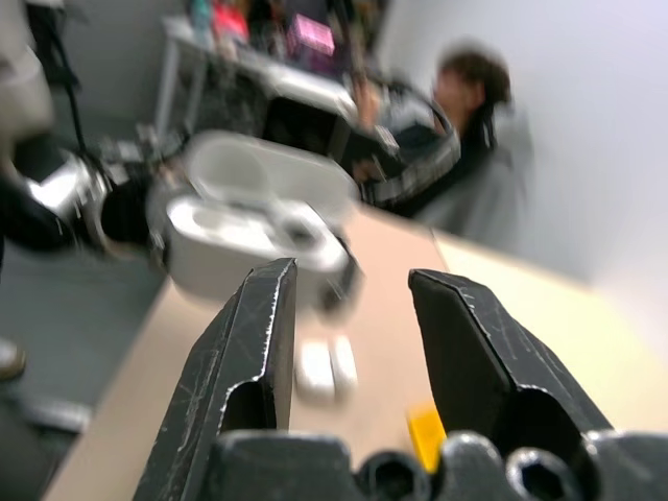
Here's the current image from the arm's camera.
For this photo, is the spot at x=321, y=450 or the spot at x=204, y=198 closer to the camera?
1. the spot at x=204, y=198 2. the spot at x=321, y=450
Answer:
2.
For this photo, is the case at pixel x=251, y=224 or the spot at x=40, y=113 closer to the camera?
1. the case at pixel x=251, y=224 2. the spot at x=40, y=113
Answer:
1.
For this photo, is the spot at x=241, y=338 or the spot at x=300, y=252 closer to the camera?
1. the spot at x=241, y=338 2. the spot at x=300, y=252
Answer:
1.
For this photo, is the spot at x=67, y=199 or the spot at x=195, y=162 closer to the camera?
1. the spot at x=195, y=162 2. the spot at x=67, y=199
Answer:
1.
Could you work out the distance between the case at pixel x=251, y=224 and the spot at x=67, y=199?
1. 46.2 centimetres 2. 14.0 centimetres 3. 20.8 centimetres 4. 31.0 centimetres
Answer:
3.
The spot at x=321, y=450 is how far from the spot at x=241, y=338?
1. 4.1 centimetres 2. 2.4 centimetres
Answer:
2.
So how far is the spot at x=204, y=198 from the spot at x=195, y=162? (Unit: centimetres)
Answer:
1.7 centimetres
